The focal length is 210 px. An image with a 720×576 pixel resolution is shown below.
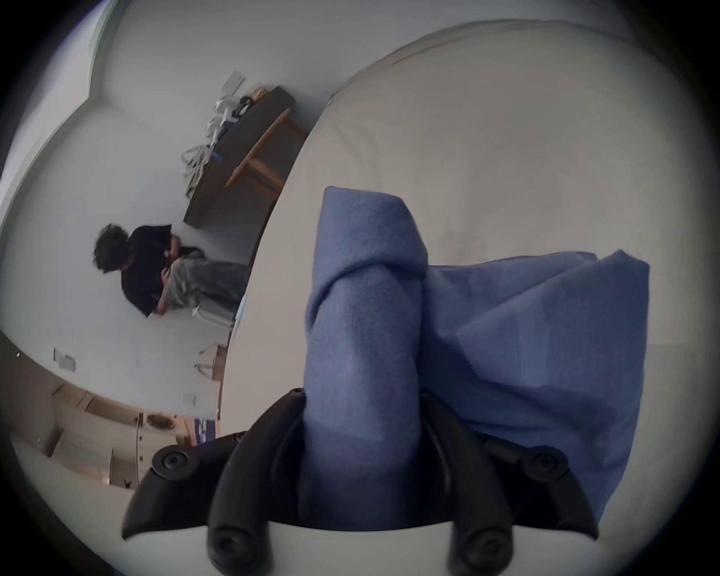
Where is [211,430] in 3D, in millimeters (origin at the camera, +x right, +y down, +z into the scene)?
(-1538, 1464, 1518)

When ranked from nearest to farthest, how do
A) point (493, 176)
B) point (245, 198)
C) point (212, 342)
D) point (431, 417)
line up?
point (431, 417) → point (493, 176) → point (212, 342) → point (245, 198)

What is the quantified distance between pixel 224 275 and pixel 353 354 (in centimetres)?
91.5

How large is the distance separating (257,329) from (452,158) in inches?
14.10

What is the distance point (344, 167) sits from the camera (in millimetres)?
318

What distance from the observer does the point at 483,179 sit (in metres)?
0.15

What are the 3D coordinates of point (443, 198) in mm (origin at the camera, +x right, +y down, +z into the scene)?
(77, -84, 177)

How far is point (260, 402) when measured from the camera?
0.812ft

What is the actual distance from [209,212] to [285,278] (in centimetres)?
155.3

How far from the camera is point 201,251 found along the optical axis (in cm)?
101.8

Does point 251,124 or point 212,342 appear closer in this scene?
point 251,124

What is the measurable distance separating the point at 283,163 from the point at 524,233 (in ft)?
4.18

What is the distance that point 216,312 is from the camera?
1275mm

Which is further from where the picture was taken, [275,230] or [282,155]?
[282,155]

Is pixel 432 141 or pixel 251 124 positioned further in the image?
pixel 251 124

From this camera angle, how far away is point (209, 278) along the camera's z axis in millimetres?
737

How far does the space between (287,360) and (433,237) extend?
208 millimetres

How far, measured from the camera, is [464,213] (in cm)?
15.8

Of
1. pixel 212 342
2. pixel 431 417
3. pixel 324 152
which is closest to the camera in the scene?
pixel 431 417

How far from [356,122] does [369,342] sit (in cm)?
49.7

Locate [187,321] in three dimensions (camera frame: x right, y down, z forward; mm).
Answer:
(-1171, 221, 1127)

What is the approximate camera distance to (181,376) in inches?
40.37

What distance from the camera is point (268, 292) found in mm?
327
